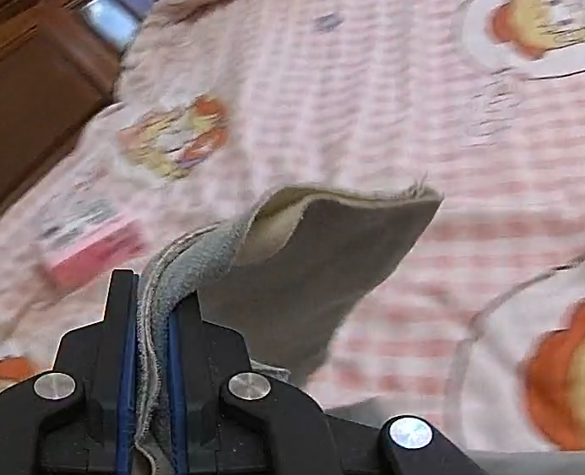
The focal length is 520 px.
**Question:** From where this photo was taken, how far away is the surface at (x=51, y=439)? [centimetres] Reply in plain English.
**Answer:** Seen from the camera, the surface at (x=51, y=439) lies at a depth of 7.0cm.

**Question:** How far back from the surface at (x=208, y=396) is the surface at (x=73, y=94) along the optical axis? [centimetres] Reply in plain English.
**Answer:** In this image, the surface at (x=73, y=94) is behind the surface at (x=208, y=396) by roughly 89.6cm.

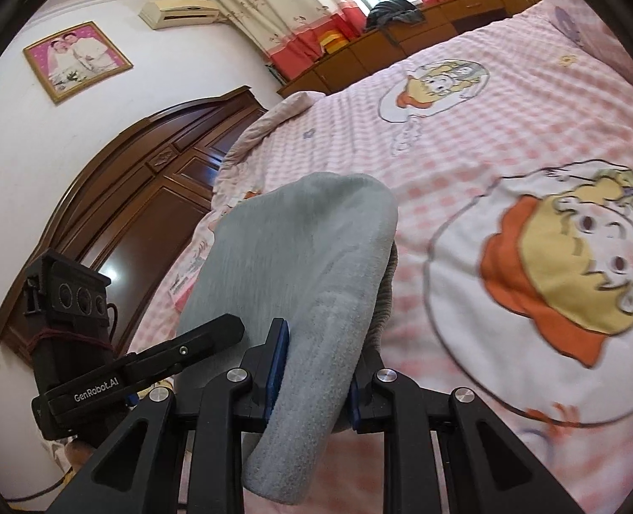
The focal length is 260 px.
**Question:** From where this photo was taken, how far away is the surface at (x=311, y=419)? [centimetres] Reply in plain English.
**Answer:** Seen from the camera, the surface at (x=311, y=419) lies at a depth of 6.5cm.

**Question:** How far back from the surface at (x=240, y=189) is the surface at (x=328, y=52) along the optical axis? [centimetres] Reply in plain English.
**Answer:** In this image, the surface at (x=328, y=52) is behind the surface at (x=240, y=189) by roughly 83.3cm.

